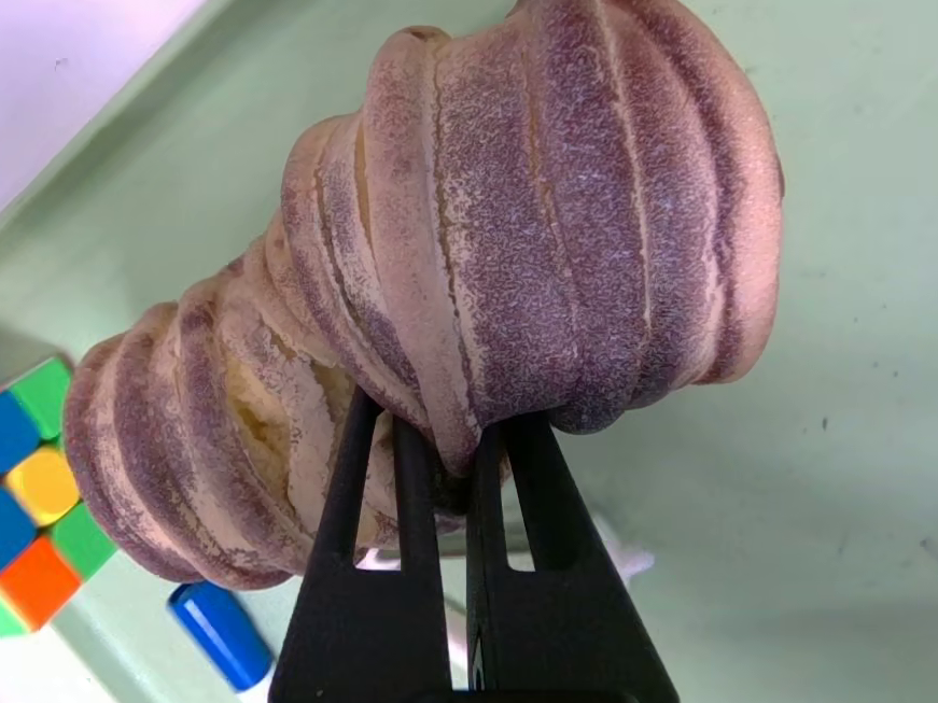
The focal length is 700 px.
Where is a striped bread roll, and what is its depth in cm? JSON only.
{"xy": [537, 205], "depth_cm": 8.0}
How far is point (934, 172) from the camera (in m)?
0.103
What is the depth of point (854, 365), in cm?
11.9
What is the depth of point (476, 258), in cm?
8.2
